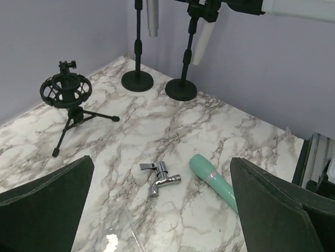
What's the z-distance of the white microphone located at x=202, y=43 from the camera (millimetres)? A rough figure will do. Format: JSON
=> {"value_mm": 698}
At what distance from the camera does point x=189, y=163 appear (millimetres)? A rough figure will do. Format: JSON
=> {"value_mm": 587}
Please compute the straight-line distance between the white microphone located at x=202, y=43 and point x=268, y=188. Measure in millimetres. A rough figure will do. Format: JSON
=> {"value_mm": 663}
is point x=268, y=188 nearer to camera compared to point x=95, y=132
Format: JSON
=> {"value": true}
How far is point x=128, y=35 to point x=285, y=118 (millimetres)? A rough figure will do. Format: JSON
=> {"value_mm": 651}
depth of point x=128, y=35
Measure in millimetres. A rough figure will do. Format: JSON
=> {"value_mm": 937}
Determine whether point x=19, y=100 is positioned at a distance of less than 300 millimeters from the camera. Format: JSON
=> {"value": false}
